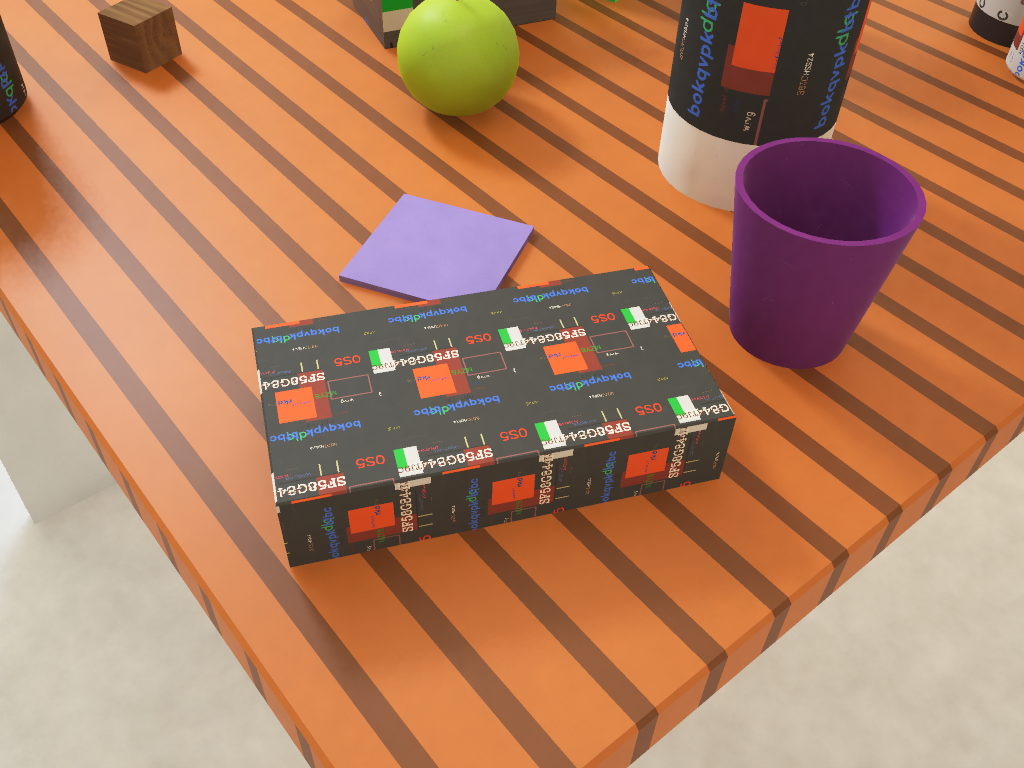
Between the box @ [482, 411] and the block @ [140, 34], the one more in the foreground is the box.
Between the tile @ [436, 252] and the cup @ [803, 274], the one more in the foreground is the cup.
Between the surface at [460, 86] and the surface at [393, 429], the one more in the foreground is the surface at [393, 429].
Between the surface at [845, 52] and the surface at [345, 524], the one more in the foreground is the surface at [345, 524].
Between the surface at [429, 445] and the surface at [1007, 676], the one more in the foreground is the surface at [429, 445].
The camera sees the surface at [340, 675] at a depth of 33cm.
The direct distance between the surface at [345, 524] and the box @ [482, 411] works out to 6cm.
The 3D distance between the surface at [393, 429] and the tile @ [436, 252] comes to 15cm.
